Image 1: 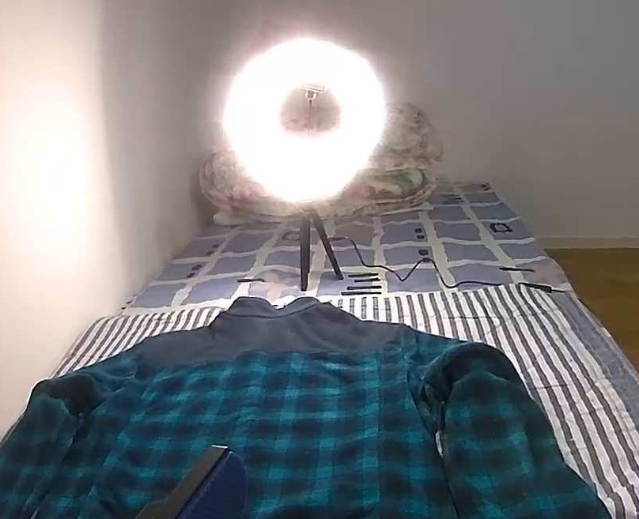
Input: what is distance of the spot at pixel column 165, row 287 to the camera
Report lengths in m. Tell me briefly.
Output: 1.076 meters or so.
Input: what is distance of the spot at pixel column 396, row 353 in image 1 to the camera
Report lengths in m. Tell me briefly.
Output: Estimated at 0.672 meters.
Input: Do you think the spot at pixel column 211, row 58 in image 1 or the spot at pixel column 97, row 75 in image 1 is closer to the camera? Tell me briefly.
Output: I'd say the spot at pixel column 97, row 75 in image 1.
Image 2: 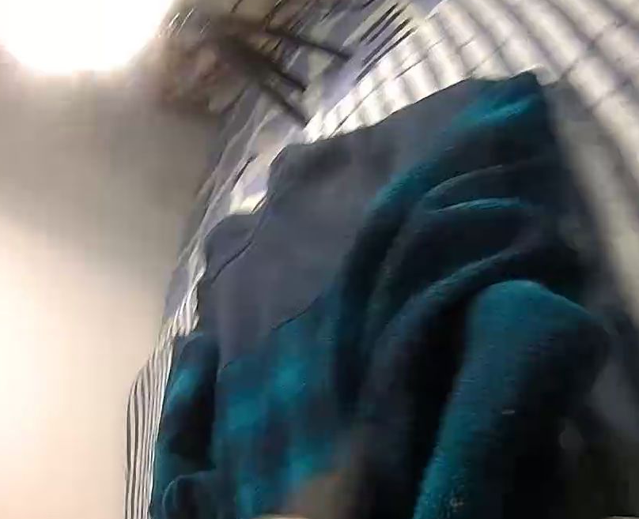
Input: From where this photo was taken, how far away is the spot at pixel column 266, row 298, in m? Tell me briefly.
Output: 0.322 meters from the camera.
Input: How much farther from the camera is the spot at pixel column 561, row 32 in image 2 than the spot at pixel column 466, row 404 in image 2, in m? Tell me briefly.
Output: Roughly 0.121 meters farther from the camera.
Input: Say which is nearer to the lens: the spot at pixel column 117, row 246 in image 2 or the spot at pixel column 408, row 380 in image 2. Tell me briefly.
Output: I'd say the spot at pixel column 408, row 380 in image 2.
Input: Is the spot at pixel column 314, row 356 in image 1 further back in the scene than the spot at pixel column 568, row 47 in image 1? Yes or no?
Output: No
